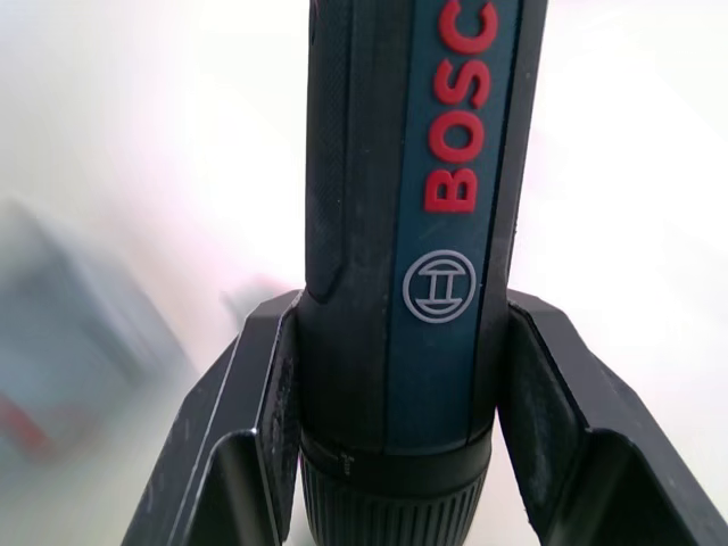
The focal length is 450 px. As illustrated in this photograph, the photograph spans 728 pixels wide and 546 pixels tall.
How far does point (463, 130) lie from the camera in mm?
61

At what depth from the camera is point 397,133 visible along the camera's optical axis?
0.198ft

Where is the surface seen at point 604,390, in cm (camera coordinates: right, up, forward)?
(3.3, -1.7, 6.1)

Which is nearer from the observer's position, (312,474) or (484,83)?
(484,83)

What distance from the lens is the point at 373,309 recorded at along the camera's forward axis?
0.067 meters

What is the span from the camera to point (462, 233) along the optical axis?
6.4cm

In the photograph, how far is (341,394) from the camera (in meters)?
0.073

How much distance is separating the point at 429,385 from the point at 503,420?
0.83 inches

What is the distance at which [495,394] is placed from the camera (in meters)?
0.078

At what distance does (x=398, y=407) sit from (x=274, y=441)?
2.0 cm

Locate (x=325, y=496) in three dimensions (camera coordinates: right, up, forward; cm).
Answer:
(-0.7, -4.2, 8.1)

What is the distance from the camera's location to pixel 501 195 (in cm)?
6.6

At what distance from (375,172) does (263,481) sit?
0.045m

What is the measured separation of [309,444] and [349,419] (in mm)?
12

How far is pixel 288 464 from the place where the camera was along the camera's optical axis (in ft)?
0.230

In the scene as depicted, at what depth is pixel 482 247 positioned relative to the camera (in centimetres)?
6.6

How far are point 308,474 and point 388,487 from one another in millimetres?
18

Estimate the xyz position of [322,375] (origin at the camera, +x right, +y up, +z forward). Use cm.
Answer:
(-0.7, -1.8, 7.4)

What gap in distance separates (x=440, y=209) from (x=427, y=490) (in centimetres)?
4.8
